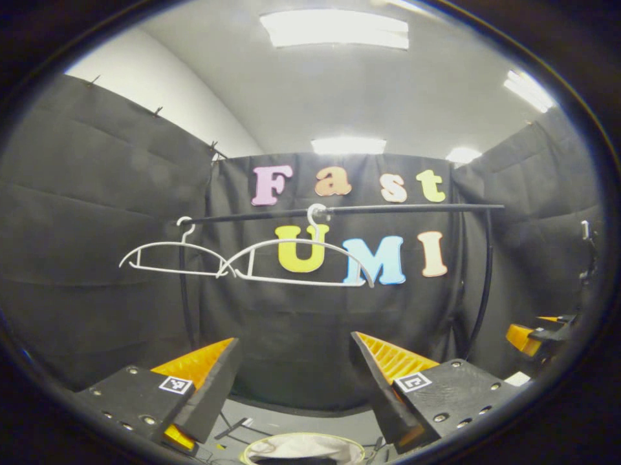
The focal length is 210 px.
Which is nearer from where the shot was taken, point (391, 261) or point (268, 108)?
point (391, 261)

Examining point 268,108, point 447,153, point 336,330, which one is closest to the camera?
point 336,330

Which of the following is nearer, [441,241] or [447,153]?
[441,241]

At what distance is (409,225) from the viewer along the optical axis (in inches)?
48.30

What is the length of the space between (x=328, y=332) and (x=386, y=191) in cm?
110.2

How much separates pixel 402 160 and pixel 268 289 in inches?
54.33

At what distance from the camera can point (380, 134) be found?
97.10 inches

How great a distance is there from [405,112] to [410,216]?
165.5 cm

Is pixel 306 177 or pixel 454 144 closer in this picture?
pixel 306 177

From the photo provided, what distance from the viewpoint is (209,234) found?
1355 millimetres

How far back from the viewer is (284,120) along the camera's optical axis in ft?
7.37

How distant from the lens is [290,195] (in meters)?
1.40

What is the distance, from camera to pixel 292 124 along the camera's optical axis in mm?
2353

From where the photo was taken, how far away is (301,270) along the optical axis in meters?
1.26

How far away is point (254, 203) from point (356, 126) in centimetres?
193.3

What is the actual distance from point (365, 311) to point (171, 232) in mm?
1292

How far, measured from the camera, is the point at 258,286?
1.21 metres

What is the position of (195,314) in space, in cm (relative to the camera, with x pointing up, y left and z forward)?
(-64.4, 77.4, 114.9)

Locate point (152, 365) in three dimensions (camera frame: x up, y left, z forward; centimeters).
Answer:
(-90.4, 89.9, 68.2)

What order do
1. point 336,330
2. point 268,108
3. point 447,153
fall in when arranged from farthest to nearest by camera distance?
point 447,153
point 268,108
point 336,330

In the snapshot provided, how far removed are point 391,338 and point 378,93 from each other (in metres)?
2.45

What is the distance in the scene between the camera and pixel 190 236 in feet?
4.08

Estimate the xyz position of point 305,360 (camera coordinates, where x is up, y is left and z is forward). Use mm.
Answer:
(-916, 14, 1071)
